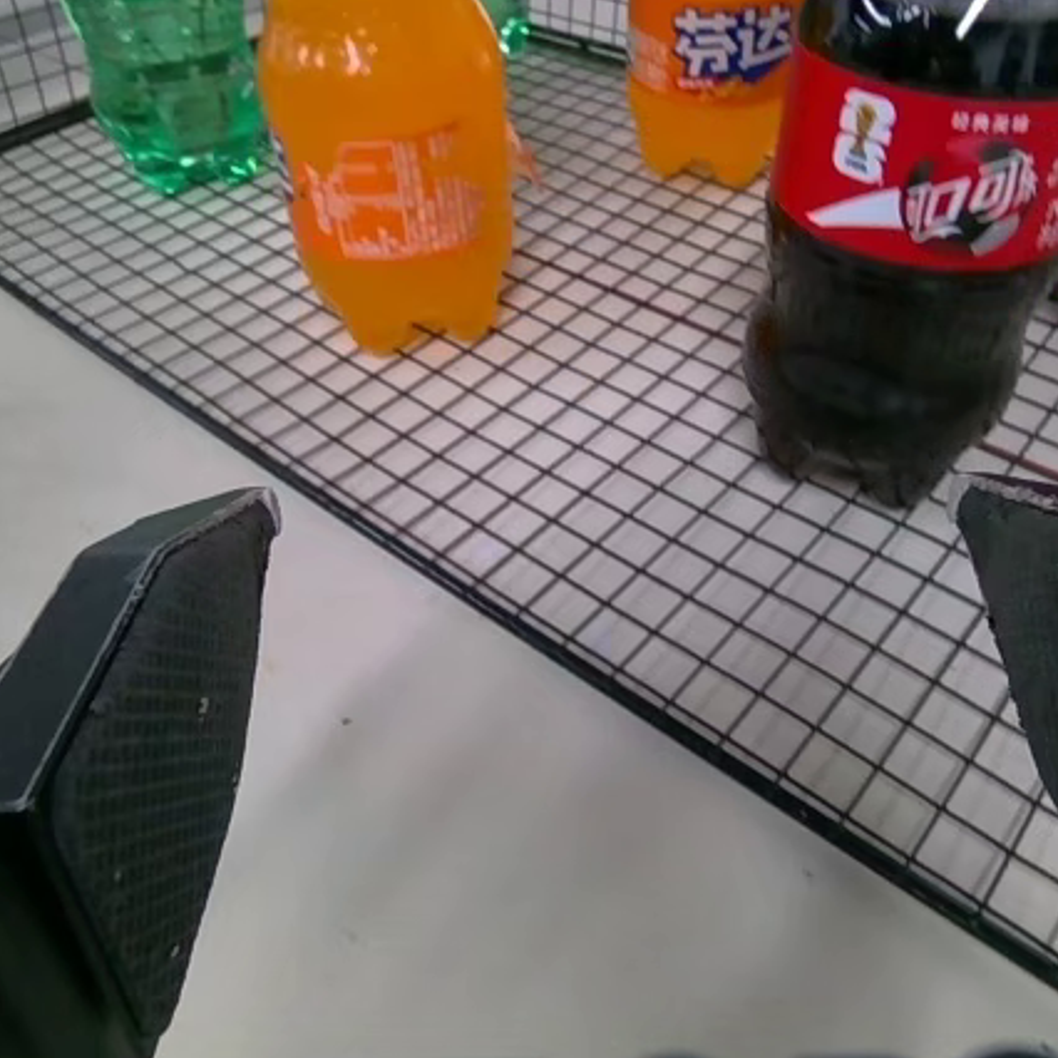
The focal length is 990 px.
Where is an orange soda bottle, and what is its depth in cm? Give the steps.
Position in the image: (386, 95)
Opposite edges: (273, 124), (504, 87)
Span in the image = sqrt((504 - 273)^2 + (124 - 87)^2) = 234 px
True span ≈ 6.2 cm
Distance = focal length * true span / span in the image = 990 * 6.2 / 234 = 26.2 cm
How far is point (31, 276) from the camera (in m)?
0.337
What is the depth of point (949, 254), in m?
0.202
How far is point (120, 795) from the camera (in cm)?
6.6
